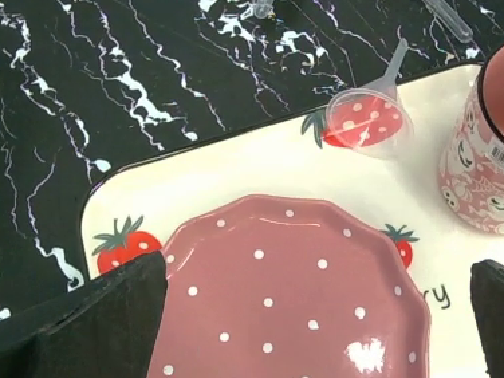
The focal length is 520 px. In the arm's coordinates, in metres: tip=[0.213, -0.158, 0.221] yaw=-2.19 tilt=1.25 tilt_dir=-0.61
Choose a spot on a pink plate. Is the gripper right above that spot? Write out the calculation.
Pink plate: at (287, 349)
Where the gripper would land: (327, 349)
Gap right in the image: about -0.026 m
Gap up in the image: about 0.000 m
Image right, in the arm's axes = (cos(yaw), sin(yaw)) = (cos(-2.19), sin(-2.19)) = (-0.580, -0.814)
Image up, in the arm's axes = (-sin(yaw), cos(yaw)) = (0.814, -0.580)
Move = gap right * image right + gap up * image up = -0.026 * (-0.580, -0.814) + 0.000 * (0.814, -0.580) = (0.015, 0.021) m
Target = tip + move = (0.213, -0.158) + (0.015, 0.021) = (0.228, -0.137) m
Distance to move = sqrt(0.015^2 + 0.021^2) = 0.026 m
Lined up (within 0.02 m)? 0.026 >= 0.02, so no
